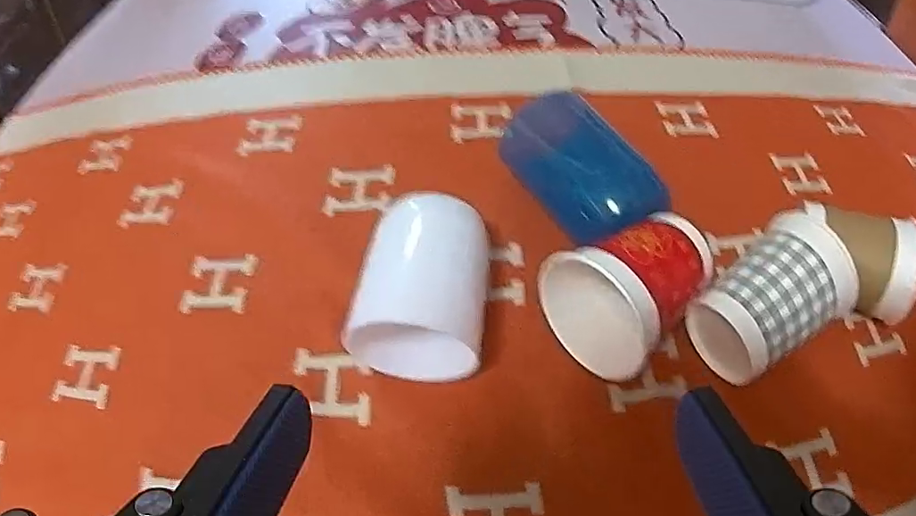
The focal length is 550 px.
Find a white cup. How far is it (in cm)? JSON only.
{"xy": [417, 306], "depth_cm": 26.2}
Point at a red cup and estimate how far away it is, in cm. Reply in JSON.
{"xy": [610, 298], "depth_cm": 27.5}
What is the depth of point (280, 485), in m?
0.097
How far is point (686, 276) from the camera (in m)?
0.283
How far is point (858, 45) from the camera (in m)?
0.583
